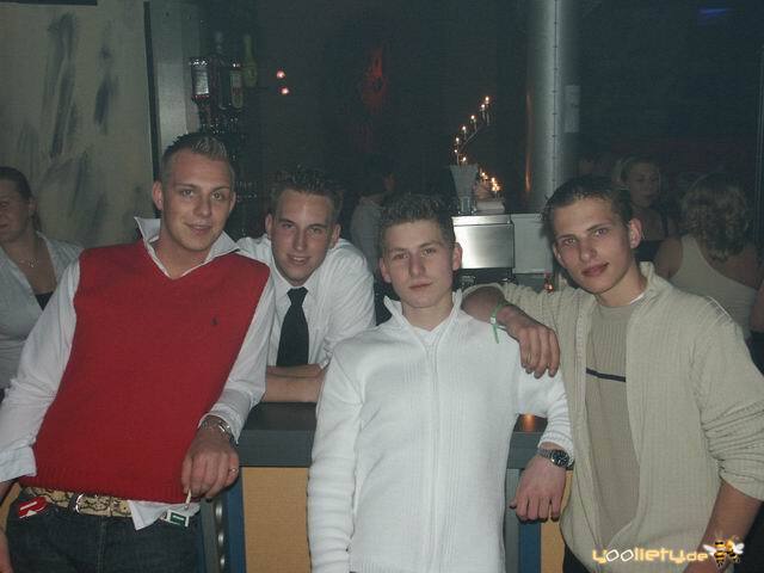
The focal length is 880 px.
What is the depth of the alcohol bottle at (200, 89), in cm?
390.0
